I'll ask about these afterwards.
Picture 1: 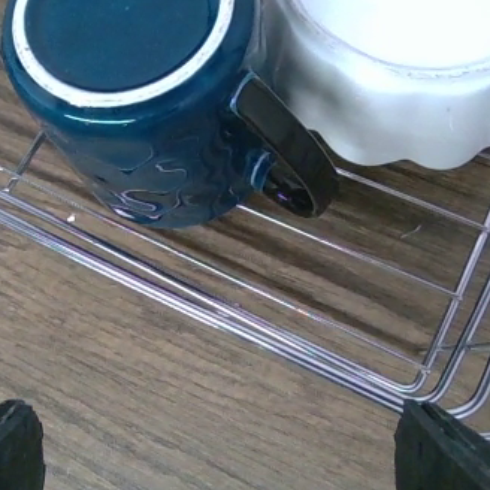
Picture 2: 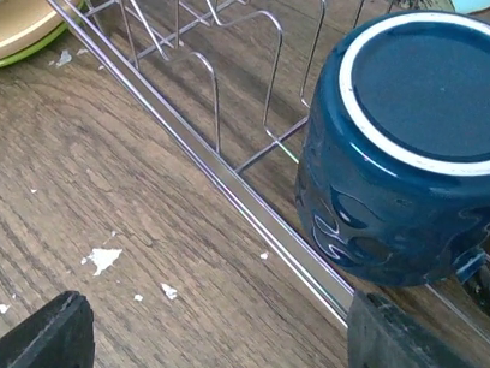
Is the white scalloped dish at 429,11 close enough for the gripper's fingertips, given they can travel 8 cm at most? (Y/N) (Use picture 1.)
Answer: N
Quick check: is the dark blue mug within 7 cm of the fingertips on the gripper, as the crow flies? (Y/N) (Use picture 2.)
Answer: N
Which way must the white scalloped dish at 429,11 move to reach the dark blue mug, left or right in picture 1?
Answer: Left
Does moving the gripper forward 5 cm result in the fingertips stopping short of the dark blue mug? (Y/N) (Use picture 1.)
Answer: Y
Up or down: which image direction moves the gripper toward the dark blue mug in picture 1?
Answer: Up
